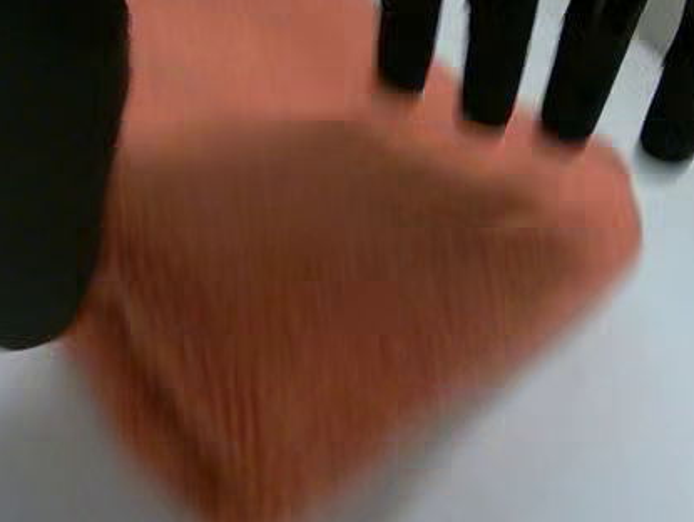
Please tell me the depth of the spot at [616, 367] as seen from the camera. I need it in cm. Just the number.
22.6
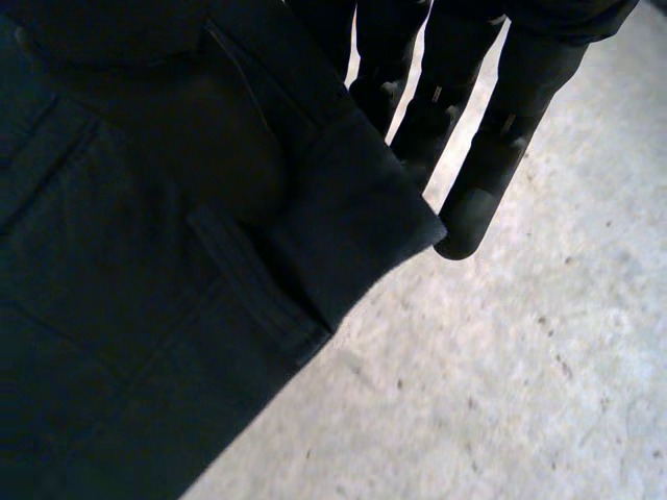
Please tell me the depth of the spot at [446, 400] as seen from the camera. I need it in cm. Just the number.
57.0
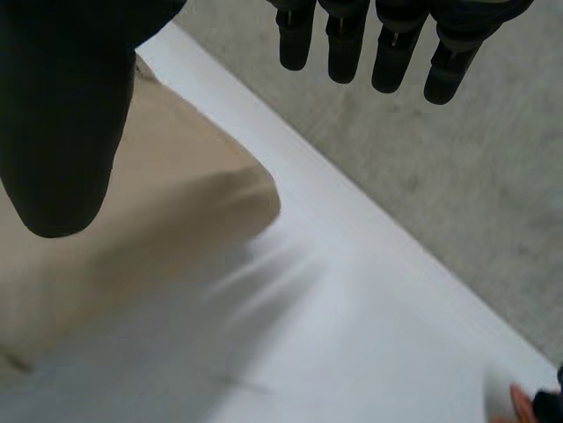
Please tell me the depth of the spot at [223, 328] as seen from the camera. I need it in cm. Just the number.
22.6
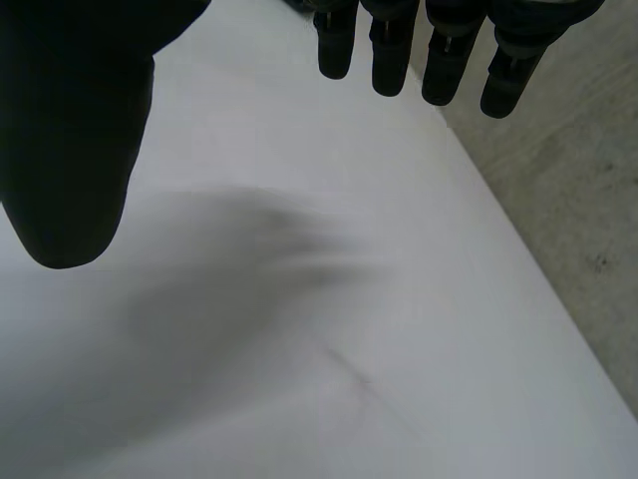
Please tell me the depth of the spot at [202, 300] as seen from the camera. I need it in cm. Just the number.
18.5
